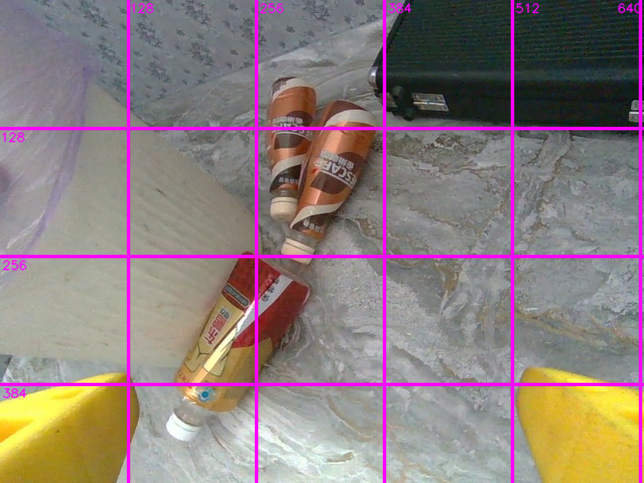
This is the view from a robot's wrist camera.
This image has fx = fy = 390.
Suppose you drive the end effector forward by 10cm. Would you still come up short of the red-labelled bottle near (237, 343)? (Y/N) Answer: Y
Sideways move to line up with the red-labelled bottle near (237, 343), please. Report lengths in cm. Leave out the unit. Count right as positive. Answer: -7.5
